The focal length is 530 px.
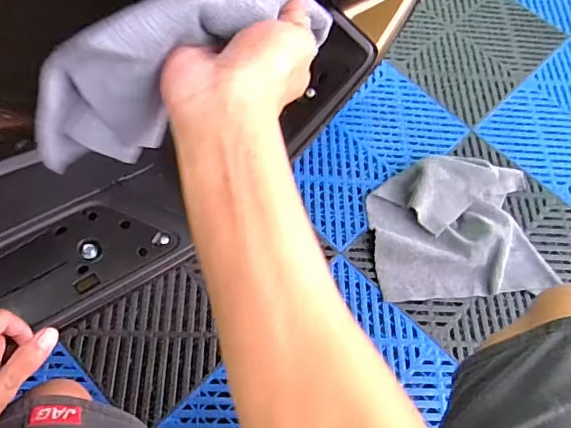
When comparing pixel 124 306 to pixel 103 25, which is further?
pixel 124 306

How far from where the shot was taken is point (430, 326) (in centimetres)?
82.4

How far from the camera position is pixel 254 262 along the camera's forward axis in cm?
26.3

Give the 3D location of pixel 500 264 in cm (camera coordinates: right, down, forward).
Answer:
(35.0, 8.2, 85.8)

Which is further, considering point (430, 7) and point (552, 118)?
point (430, 7)

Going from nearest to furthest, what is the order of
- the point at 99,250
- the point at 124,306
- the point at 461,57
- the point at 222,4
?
the point at 222,4
the point at 99,250
the point at 124,306
the point at 461,57

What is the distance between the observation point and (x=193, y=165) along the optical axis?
274 mm

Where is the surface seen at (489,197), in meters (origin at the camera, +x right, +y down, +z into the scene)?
(0.362, -0.029, 0.936)

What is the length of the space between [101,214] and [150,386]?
0.308m

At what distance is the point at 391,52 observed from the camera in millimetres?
1082

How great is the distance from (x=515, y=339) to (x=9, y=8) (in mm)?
545

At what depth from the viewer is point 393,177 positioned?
920mm

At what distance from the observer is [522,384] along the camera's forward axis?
16.57 inches

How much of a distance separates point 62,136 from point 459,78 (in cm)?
92.7

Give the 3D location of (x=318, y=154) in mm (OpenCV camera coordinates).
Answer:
(58, -106, 942)

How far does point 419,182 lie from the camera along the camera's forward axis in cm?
88.8

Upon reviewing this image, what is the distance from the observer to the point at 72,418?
47.7 centimetres

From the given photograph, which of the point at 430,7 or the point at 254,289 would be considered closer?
the point at 254,289

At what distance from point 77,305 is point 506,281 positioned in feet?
2.182

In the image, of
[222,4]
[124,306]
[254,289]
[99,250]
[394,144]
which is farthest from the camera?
[394,144]

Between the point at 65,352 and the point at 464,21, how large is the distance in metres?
1.005

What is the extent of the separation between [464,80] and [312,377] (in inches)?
37.28

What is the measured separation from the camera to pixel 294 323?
0.261 m
